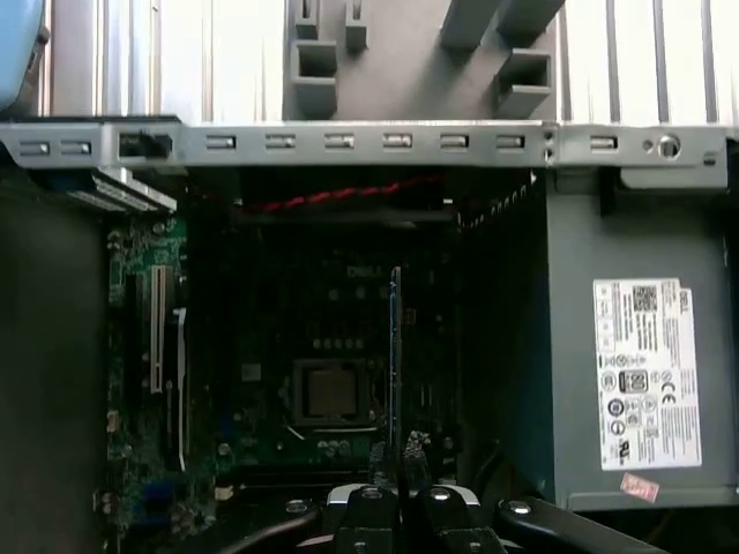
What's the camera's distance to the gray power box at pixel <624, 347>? About 18.7 centimetres.
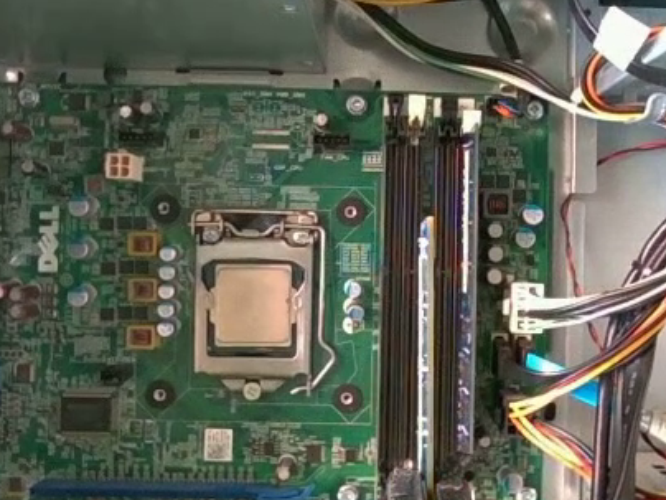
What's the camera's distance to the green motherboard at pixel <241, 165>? About 27.0 centimetres.
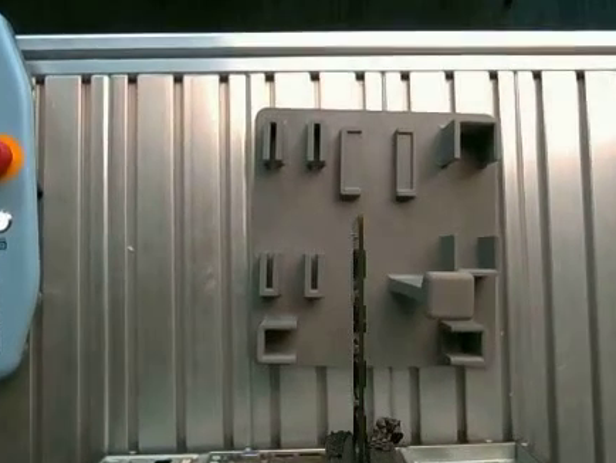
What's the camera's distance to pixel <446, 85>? About 49.3 centimetres.
